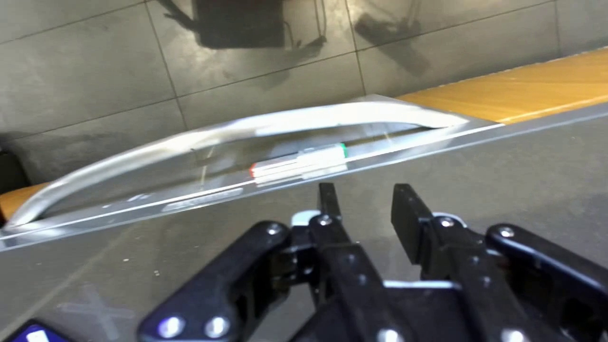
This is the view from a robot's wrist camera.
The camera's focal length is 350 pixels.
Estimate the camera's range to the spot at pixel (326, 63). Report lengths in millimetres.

The camera is 1138 millimetres from the spot at pixel (326, 63).

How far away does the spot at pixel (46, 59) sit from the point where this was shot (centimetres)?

Approximately 116.5 centimetres.

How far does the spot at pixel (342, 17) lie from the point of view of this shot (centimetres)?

110.4 centimetres from the camera.

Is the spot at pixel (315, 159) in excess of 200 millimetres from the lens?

yes

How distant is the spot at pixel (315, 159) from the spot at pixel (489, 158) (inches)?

About 6.2 inches, straight-line.

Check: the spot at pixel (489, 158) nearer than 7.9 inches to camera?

no

